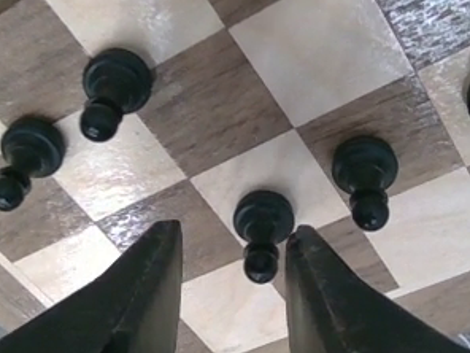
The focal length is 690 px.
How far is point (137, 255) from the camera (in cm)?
12.0
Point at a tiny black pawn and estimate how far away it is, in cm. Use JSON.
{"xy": [118, 75], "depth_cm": 15.2}
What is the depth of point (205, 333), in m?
0.206
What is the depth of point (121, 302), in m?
0.096
